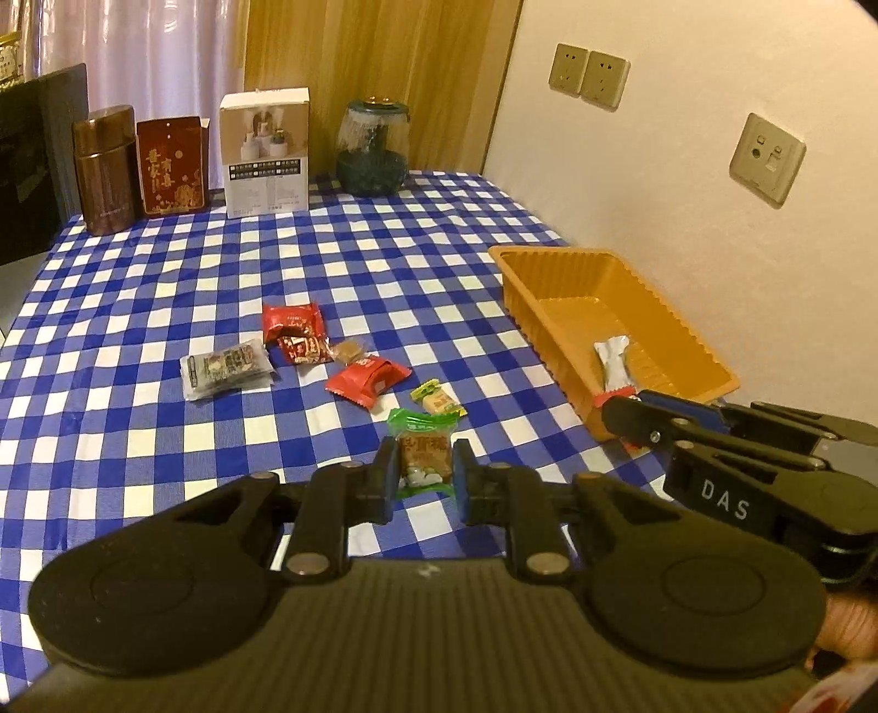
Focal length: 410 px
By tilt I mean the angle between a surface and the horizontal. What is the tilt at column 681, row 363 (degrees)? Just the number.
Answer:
78
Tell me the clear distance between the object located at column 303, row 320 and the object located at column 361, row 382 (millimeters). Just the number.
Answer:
56
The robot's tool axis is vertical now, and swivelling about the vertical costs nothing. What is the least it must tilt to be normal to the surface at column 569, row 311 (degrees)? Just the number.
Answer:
2
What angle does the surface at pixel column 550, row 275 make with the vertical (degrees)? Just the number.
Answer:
15
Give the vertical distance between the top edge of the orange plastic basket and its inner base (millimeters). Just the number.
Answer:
65
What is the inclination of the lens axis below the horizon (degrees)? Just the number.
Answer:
43
